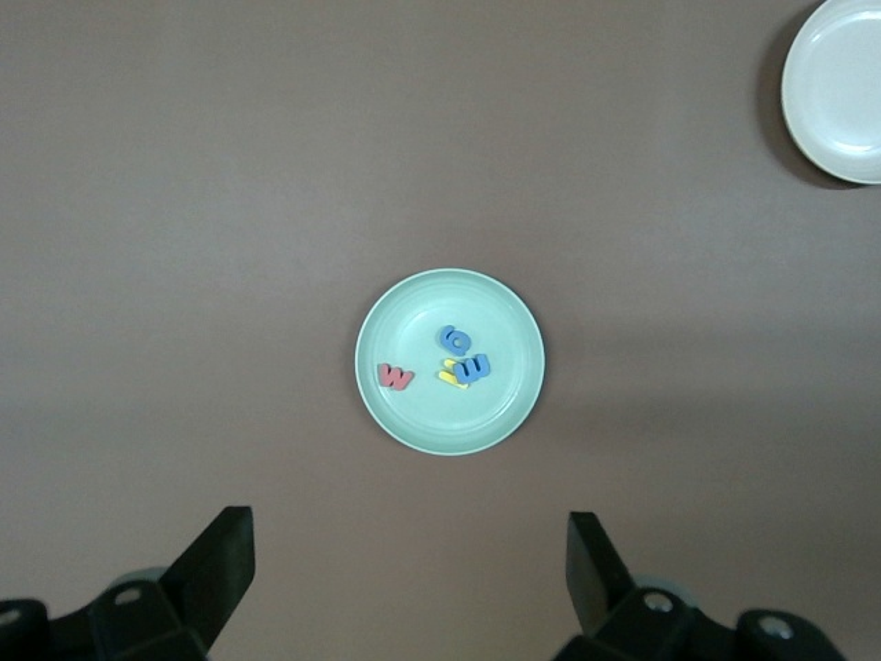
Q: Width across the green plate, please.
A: 200 millimetres.
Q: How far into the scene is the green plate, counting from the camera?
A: 591 millimetres.
